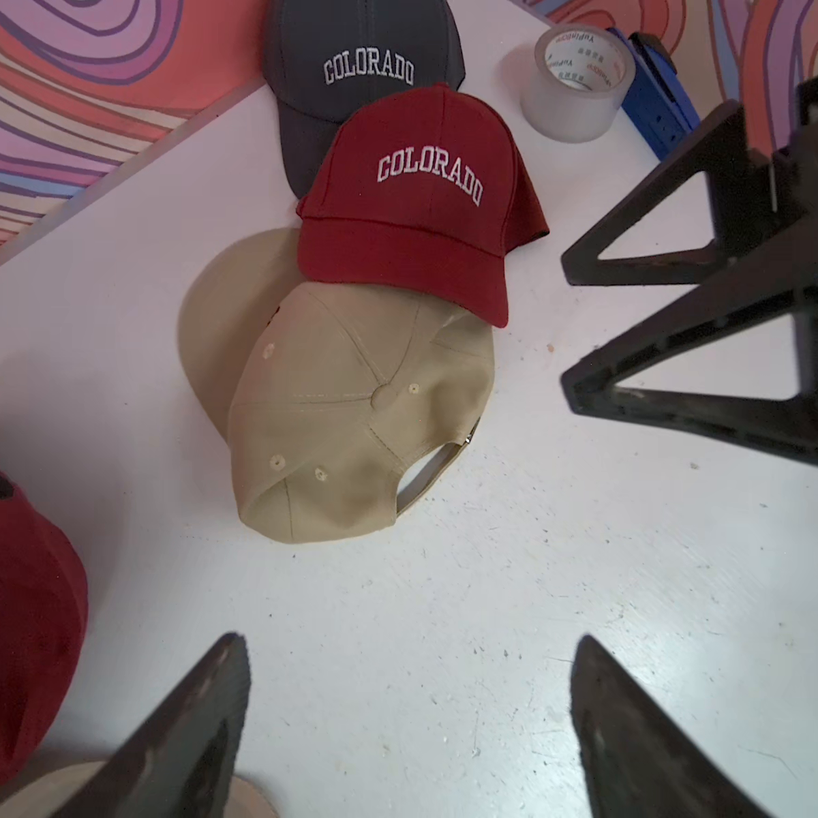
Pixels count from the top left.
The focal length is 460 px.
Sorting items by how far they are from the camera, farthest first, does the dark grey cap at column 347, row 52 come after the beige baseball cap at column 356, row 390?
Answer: No.
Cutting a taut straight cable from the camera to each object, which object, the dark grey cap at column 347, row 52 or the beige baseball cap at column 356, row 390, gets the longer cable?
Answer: The dark grey cap.
